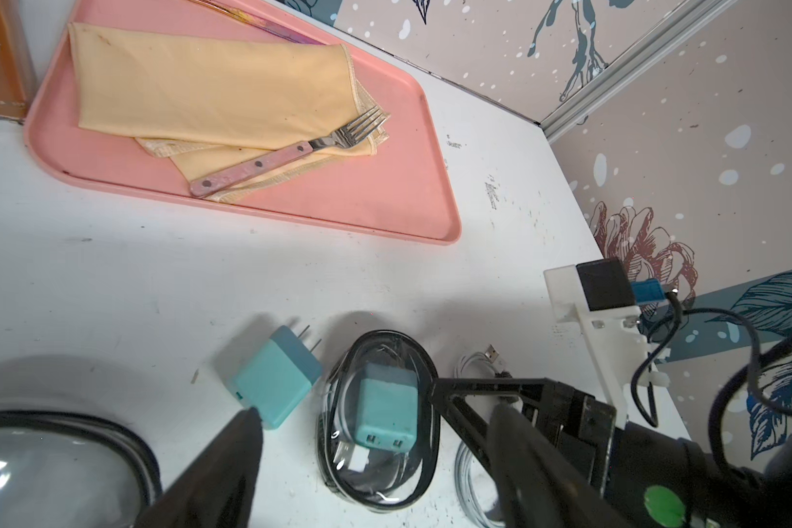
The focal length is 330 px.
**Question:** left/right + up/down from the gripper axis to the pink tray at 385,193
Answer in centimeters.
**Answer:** To line the gripper up with the pink tray at 385,193 in its own frame, it should move 1.1 centimeters to the right and 3.7 centimeters down.

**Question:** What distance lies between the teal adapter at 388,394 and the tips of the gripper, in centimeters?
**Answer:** It's 13.5 centimeters.

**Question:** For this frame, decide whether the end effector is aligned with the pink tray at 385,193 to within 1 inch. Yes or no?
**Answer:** No.

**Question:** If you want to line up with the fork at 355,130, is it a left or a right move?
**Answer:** Going by the photo, left.

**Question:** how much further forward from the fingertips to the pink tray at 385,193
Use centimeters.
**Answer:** 28.4 centimeters or so.

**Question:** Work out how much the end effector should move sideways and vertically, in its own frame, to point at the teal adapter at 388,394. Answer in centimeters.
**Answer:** You'd move 0.9 centimeters to the right and 10.0 centimeters down.

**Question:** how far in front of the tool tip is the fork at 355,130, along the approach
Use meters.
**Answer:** 0.316 meters ahead.

